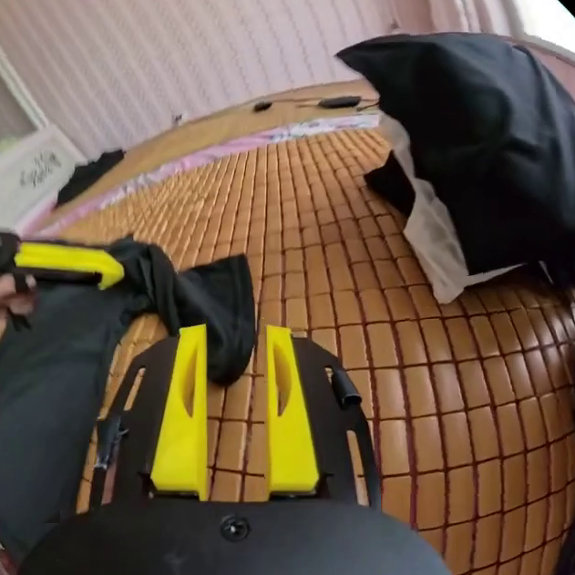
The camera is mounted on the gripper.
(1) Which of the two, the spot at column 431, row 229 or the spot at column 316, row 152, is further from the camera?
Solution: The spot at column 316, row 152.
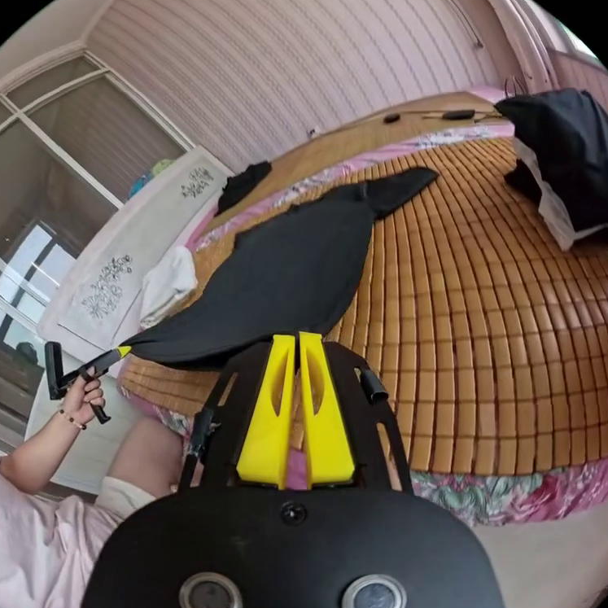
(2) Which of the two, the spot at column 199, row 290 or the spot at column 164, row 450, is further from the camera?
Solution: The spot at column 199, row 290.
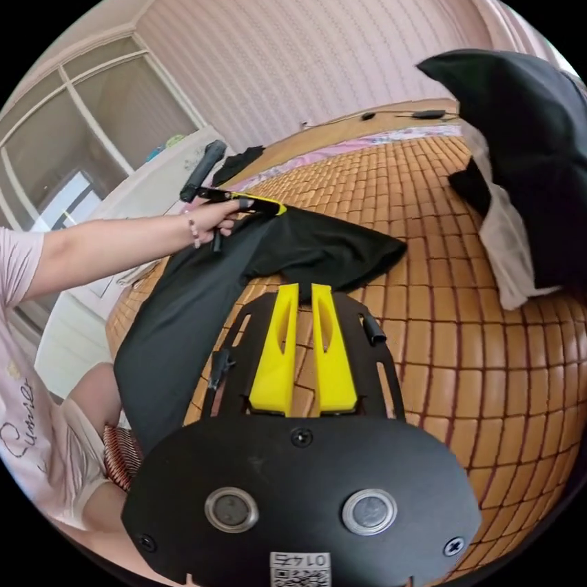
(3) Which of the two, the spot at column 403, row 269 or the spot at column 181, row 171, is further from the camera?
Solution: The spot at column 181, row 171.
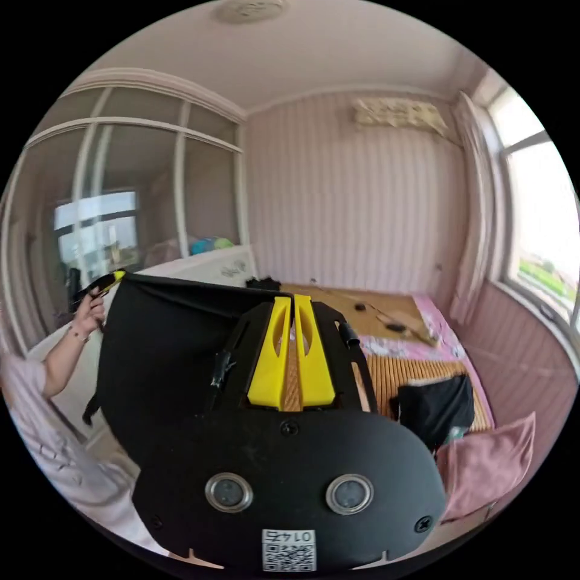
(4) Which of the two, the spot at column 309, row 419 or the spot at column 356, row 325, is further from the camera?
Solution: The spot at column 356, row 325.
